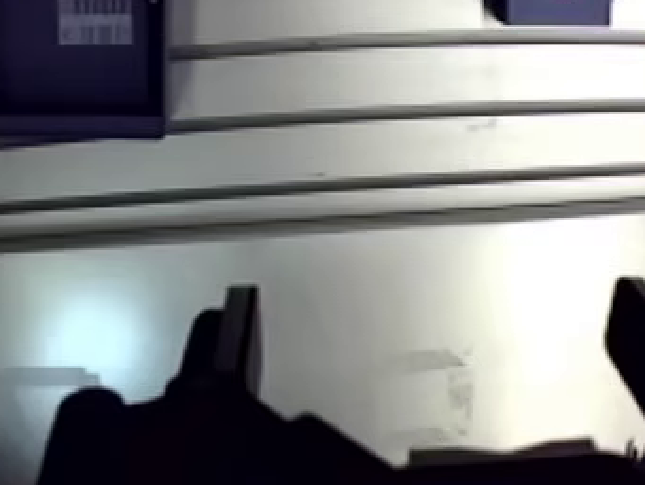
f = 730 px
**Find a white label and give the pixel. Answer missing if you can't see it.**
column 97, row 19

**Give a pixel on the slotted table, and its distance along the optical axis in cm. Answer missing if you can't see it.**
column 364, row 137, 49.0 centimeters

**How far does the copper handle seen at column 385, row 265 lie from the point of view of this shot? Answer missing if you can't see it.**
missing

